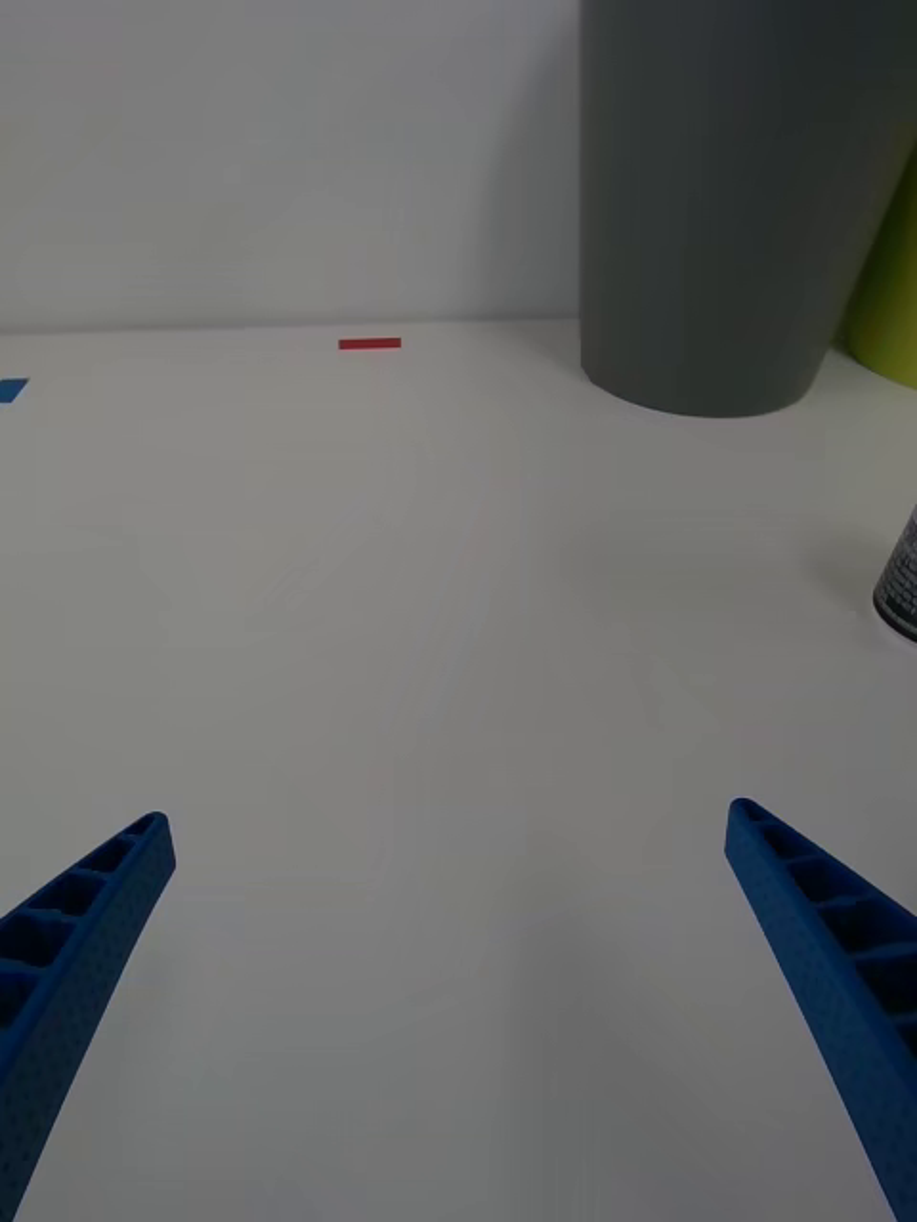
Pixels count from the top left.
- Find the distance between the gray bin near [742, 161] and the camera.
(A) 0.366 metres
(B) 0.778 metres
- A
